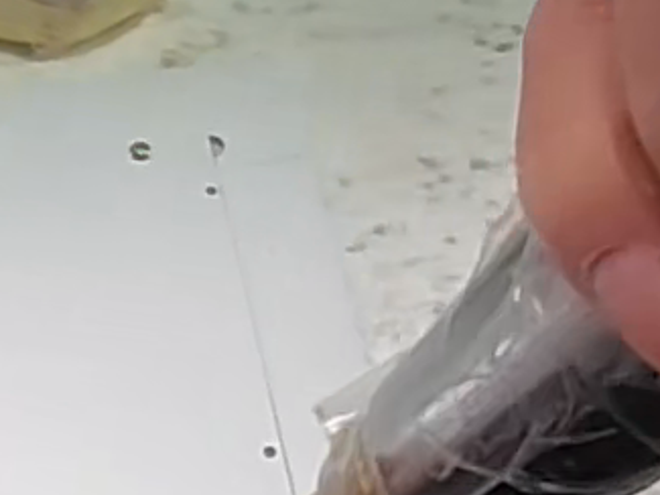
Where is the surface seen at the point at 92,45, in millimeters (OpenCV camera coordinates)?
(-77, -66, 377)

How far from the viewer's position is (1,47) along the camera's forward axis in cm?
38.2

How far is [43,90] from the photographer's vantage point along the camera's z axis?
0.366 metres

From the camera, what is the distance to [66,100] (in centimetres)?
36.3

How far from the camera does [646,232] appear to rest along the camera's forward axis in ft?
0.376

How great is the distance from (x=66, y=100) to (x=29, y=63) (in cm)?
2.3

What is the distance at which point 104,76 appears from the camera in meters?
0.368

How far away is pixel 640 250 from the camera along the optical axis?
115mm

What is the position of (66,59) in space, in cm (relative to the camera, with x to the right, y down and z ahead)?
(-8.5, -6.1, 37.5)

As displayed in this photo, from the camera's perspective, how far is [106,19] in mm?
374

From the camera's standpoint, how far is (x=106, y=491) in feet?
0.925

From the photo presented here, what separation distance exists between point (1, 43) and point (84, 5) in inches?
1.52

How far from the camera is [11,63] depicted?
0.374m

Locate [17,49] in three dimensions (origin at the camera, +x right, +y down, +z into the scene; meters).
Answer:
(-0.103, -0.065, 0.380)
